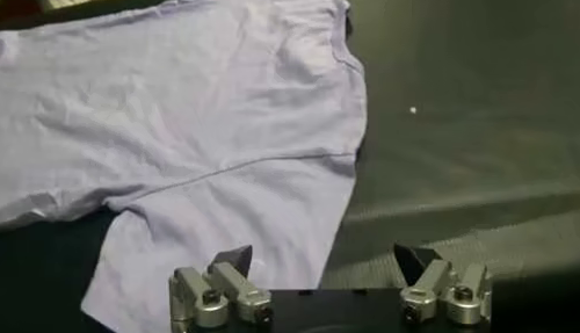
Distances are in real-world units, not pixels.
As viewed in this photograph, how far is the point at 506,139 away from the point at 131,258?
0.32 m

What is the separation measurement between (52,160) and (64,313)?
0.547 feet

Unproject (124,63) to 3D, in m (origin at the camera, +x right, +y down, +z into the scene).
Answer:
(-0.213, -0.133, 0.498)

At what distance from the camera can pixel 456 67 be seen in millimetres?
401

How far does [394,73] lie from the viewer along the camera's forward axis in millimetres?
408

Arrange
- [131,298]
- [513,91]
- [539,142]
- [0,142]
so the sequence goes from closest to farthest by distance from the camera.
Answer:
1. [131,298]
2. [539,142]
3. [513,91]
4. [0,142]

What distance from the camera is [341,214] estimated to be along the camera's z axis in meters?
0.29

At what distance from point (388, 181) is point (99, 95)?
1.145 ft

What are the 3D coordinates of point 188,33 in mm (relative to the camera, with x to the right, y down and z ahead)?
(-141, -185, 534)

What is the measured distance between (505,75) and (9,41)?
68.8 centimetres

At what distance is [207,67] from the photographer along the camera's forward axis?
0.46m

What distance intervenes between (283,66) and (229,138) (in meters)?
0.13

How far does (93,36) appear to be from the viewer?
56.4 cm

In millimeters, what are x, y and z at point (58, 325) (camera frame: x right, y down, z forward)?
(-157, 108, 265)

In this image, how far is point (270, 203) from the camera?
306 mm

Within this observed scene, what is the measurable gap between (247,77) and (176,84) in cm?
8.4

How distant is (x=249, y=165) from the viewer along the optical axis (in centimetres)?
33.8

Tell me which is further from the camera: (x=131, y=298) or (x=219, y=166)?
(x=219, y=166)

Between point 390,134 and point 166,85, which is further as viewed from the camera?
point 166,85

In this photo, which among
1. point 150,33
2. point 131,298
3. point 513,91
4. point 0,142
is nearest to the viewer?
point 131,298

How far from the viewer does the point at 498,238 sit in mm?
259

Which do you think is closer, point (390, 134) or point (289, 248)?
point (289, 248)

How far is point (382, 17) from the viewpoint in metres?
0.50
